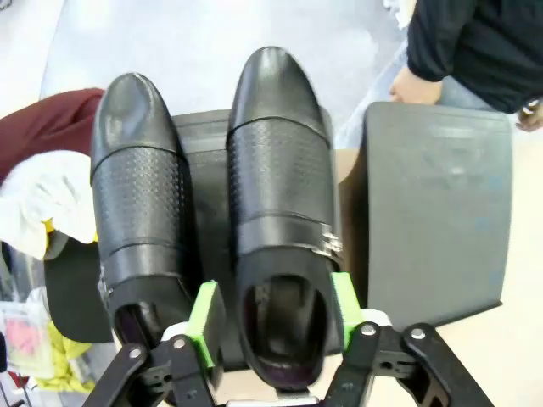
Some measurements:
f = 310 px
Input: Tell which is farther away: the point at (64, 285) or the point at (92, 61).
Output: the point at (92, 61)
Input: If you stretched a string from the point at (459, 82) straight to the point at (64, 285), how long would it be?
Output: ~114.6 centimeters
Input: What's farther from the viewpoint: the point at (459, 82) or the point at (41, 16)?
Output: the point at (41, 16)
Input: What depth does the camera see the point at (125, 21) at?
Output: ~110.7 centimeters
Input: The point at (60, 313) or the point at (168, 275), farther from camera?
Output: the point at (60, 313)
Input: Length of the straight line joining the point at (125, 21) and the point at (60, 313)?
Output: ~122.4 centimeters
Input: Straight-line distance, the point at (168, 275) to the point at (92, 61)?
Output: ~133.6 centimeters
